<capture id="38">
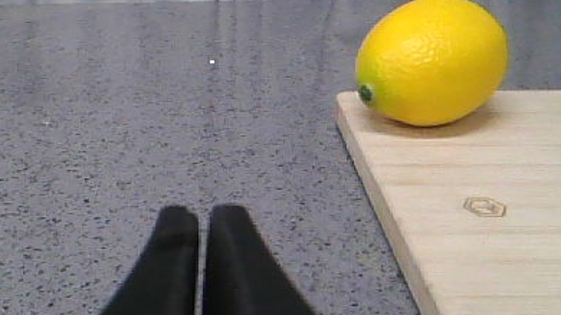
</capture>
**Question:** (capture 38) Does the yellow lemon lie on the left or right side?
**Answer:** Right.

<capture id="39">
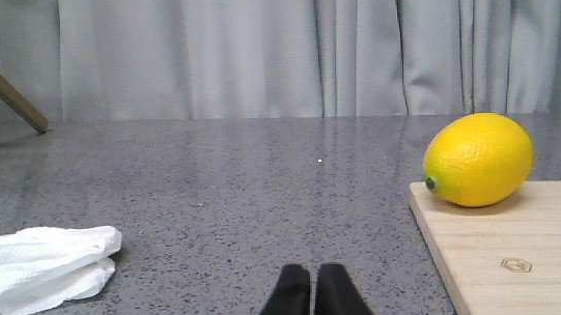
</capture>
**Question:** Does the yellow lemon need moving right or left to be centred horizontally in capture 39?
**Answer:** Left.

